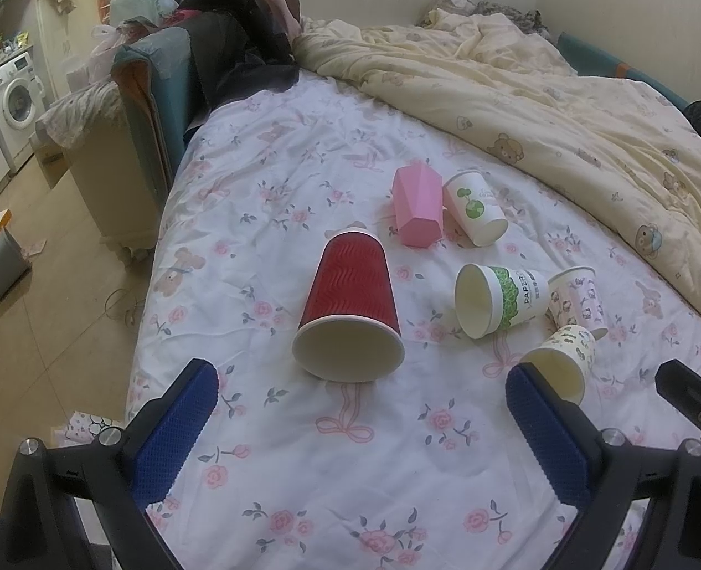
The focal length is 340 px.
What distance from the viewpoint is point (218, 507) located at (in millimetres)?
195

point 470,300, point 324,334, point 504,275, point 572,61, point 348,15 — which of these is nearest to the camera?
point 324,334

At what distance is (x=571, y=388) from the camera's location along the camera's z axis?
0.766 ft

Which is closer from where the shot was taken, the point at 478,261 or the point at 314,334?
the point at 314,334

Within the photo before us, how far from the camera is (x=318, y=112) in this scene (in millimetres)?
605

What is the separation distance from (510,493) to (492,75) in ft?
2.887

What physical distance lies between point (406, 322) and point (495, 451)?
151 millimetres

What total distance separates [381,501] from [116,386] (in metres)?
0.823

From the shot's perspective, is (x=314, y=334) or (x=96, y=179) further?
(x=96, y=179)

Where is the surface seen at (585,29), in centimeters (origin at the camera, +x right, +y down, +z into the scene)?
(105.4, -113.5, 92.1)

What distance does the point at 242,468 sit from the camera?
22.3cm

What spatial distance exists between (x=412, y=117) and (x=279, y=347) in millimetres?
541

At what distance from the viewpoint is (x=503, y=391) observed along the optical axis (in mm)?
285

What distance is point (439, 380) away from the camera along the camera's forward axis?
11.56 inches

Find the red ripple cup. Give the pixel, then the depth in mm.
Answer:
(348,310), 235 mm

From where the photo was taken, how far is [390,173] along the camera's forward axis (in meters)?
0.489

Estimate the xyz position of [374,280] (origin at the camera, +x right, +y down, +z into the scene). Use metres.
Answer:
(0.019, -0.004, 0.273)

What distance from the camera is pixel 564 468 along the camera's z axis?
0.066 meters
